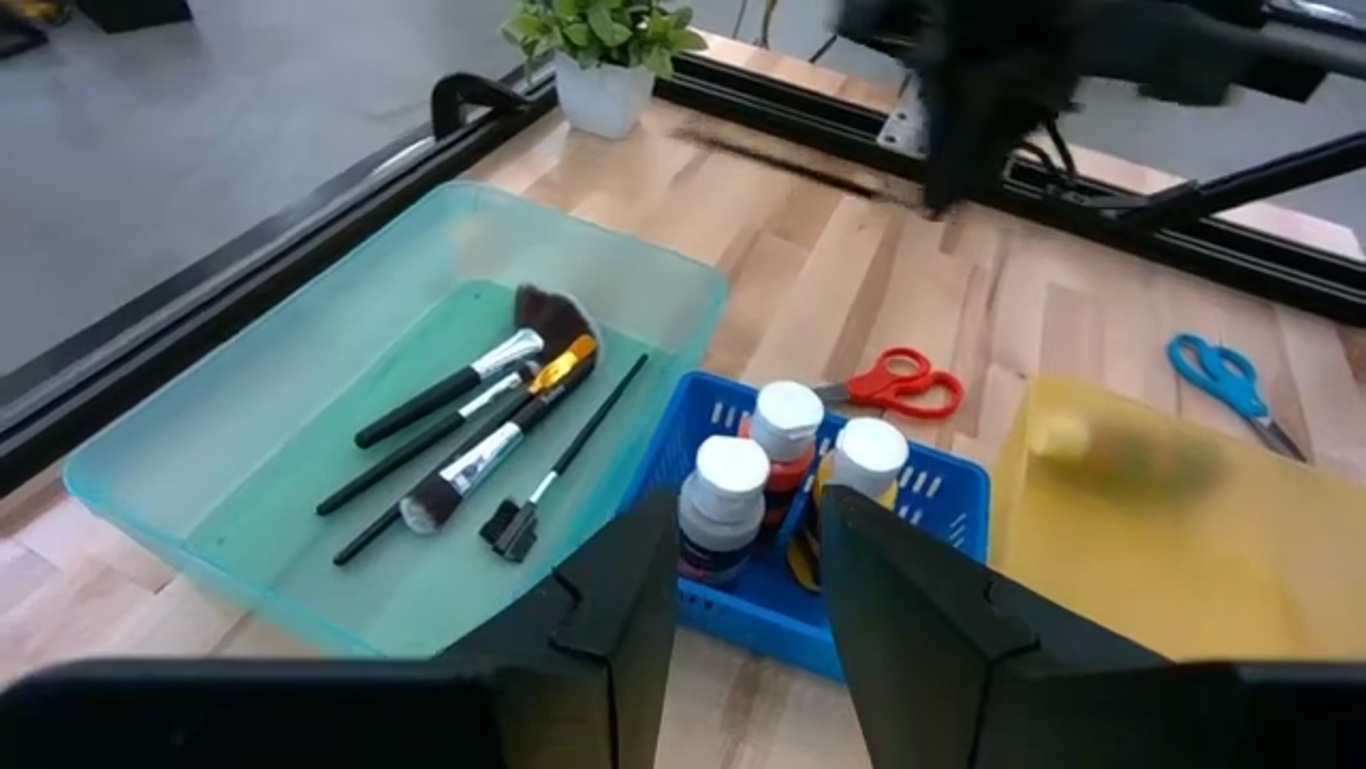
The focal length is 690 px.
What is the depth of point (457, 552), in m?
0.327
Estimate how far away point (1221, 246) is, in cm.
58.2
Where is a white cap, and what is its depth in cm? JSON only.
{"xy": [869, 445], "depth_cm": 27.0}
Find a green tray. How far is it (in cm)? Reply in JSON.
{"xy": [205, 473], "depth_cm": 31.9}
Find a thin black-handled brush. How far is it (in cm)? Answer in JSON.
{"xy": [509, 530], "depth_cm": 33.1}
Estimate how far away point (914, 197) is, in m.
0.601
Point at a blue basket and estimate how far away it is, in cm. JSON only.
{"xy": [756, 611], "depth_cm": 26.5}
